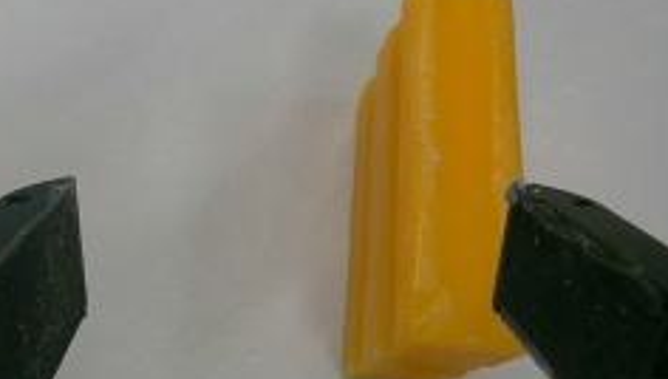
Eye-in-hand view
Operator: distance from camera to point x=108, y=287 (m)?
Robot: 0.19 metres
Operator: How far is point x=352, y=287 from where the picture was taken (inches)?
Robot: 8 inches
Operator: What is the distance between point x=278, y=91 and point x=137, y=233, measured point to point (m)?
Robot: 0.08 metres
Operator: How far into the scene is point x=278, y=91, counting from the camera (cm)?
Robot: 24 centimetres
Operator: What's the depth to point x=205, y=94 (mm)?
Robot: 231 millimetres
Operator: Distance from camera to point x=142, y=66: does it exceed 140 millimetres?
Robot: yes
